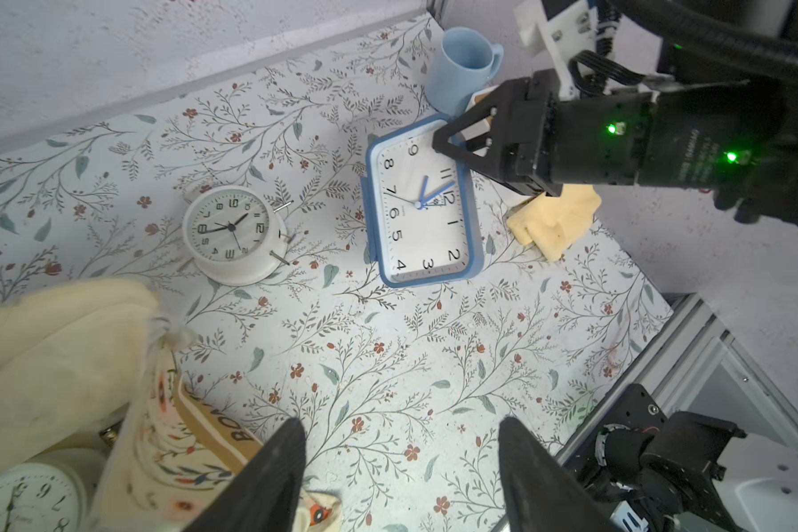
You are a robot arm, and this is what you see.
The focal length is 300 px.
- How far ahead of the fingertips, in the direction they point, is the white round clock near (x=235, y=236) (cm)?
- 26.4 centimeters
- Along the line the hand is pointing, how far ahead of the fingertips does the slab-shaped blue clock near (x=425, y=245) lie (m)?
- 0.208 meters
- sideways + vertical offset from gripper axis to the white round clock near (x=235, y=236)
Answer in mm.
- 199 millimeters to the left and 43 millimeters down
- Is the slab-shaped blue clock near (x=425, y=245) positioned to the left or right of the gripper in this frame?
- Right
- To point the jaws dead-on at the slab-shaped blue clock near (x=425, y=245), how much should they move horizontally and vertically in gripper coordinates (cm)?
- 1.8 centimeters to the right and 3.0 centimeters down
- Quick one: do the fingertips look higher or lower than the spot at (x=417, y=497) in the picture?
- Higher
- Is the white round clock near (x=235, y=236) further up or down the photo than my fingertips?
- Up
